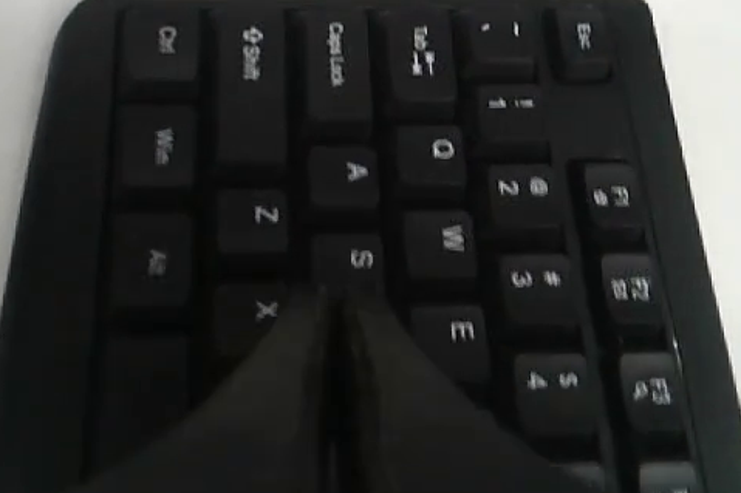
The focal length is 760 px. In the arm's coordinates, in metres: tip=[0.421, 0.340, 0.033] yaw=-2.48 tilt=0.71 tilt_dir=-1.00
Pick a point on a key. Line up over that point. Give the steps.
Key: pixel (334, 33)
Where the gripper would land: (312, 392)
Error right in the picture ≈ 0.002 m
Error up in the picture ≈ 0.076 m
Picture right, in the arm's axes = (cos(yaw), sin(yaw)) = (cos(-2.48), sin(-2.48)) = (-0.789, -0.614)
Picture up, in the arm's axes = (-sin(yaw), cos(yaw)) = (0.614, -0.789)
Move = error right × picture right + error up × picture up = 0.002 × (-0.789, -0.614) + 0.076 × (0.614, -0.789) = (0.045, -0.061) m
New position = tip + move = (0.421, 0.340) + (0.045, -0.061) = (0.466, 0.279) m
Length of the move = √(0.045² + (-0.061)²) = 0.076 m
Lined up before the move (within 0.02 m)? 0.076 ≥ 0.02, so no
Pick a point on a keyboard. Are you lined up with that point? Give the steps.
Keyboard: pixel (458, 155)
Where the gripper would land: (312, 392)
Error right in the picture ≈ 0.028 m
Error up in the picture ≈ 0.048 m
Picture right, in the arm's axes = (cos(yaw), sin(yaw)) = (cos(-2.48), sin(-2.48)) = (-0.789, -0.614)
Picture up, in the arm's axes = (-sin(yaw), cos(yaw)) = (0.614, -0.789)
Move = error right × picture right + error up × picture up = 0.028 × (-0.789, -0.614) + 0.048 × (0.614, -0.789) = (0.007, -0.055) m
New position = tip + move = (0.421, 0.340) + (0.007, -0.055) = (0.428, 0.285) m
Length of the move = √(0.007² + (-0.055)²) = 0.055 m
Lined up (within 0.02 m)? 0.055 ≥ 0.02, so no
